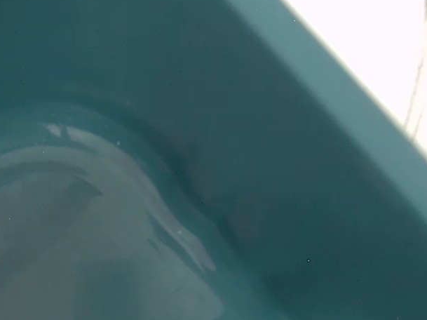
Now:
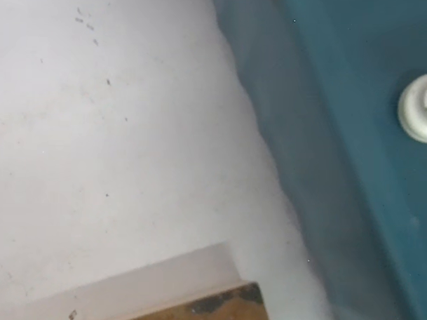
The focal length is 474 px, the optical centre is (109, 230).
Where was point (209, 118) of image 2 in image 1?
out of view
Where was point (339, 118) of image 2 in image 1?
moved
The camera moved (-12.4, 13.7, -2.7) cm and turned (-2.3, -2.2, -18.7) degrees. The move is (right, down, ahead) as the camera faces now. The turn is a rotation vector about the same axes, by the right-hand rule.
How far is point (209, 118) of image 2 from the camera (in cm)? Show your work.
Same point in image 1: out of view, so can't triangulate
Depth by eye ~ 14.2 cm
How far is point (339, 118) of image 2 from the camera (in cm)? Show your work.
Same point in image 1: it moved, so can't triangulate
Depth by eye ~ 7.4 cm
